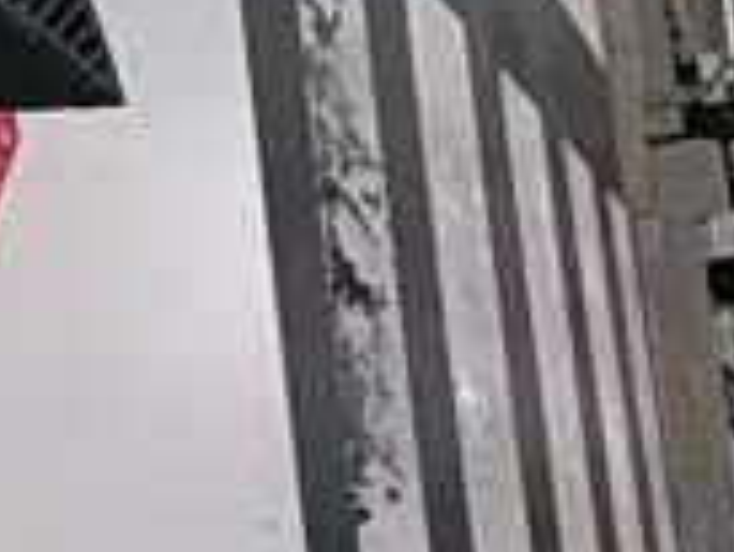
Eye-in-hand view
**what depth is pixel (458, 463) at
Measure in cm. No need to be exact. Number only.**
310

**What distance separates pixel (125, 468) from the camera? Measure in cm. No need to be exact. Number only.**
49

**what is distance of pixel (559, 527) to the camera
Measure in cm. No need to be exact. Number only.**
390

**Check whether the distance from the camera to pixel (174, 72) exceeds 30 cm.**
yes

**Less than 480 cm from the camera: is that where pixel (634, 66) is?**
no

